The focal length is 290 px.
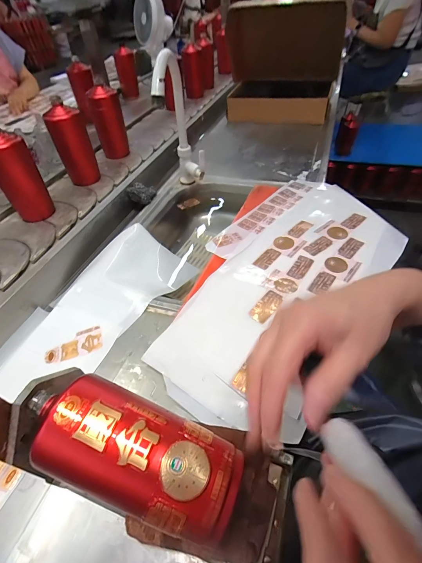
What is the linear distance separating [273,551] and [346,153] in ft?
6.95

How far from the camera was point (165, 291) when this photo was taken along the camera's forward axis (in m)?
0.54

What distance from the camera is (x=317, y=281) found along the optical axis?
0.49m

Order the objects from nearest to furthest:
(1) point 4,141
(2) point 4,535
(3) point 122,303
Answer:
1. (2) point 4,535
2. (3) point 122,303
3. (1) point 4,141

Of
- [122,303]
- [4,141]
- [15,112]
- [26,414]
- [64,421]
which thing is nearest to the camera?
[64,421]

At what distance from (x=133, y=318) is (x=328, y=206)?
1.585 ft

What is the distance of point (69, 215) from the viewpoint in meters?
0.66

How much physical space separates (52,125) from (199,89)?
0.84 metres

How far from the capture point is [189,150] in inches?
28.76

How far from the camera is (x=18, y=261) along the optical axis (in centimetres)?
56.4

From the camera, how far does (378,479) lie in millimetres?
139

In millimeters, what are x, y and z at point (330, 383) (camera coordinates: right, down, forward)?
(81, 68, 194)

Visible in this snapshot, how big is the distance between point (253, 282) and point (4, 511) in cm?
42.4

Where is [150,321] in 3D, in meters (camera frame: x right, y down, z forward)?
(-0.100, 0.066, 0.477)

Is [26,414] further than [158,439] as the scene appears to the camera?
Yes

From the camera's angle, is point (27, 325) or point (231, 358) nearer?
point (231, 358)

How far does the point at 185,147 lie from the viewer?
2.384 feet

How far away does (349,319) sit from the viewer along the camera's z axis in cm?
20.3

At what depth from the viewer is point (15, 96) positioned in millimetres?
1269

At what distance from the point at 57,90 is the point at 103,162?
98.7cm

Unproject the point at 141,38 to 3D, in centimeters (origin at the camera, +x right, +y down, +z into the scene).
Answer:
(-44.8, -156.2, 186.0)

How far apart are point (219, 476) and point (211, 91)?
1.49m

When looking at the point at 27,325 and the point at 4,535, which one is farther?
the point at 27,325
